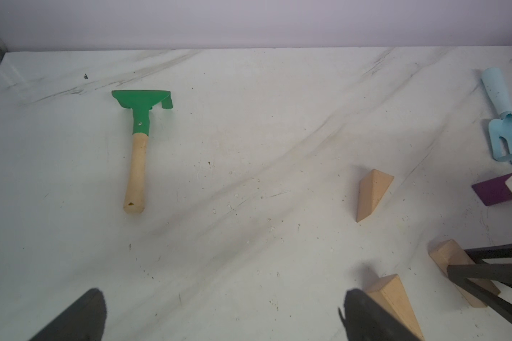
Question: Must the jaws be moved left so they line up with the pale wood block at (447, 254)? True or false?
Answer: false

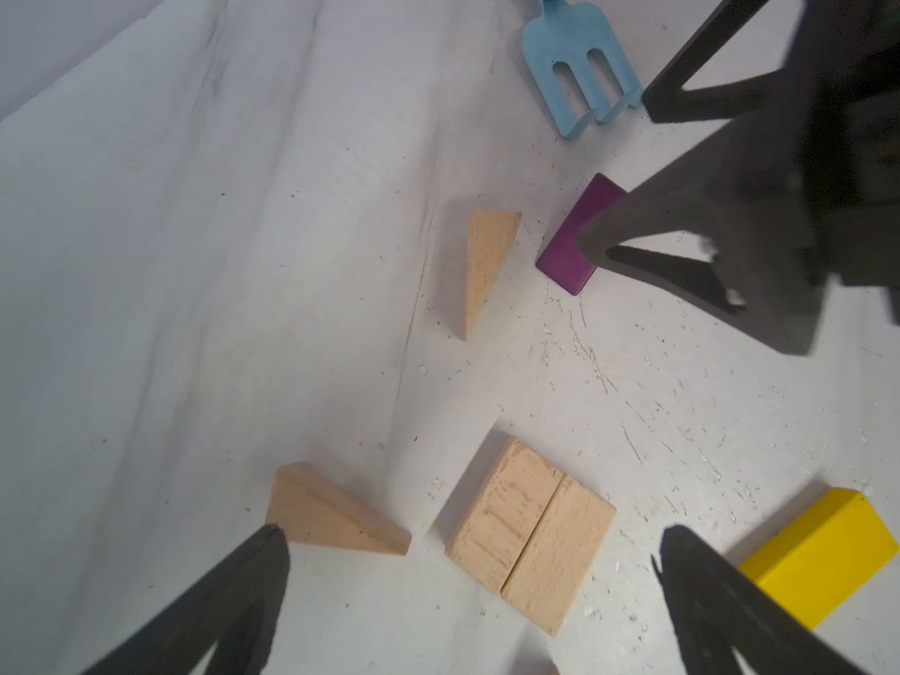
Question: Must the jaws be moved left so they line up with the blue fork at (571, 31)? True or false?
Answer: false

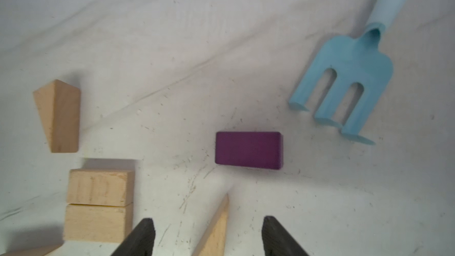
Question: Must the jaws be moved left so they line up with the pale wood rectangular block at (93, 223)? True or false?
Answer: true

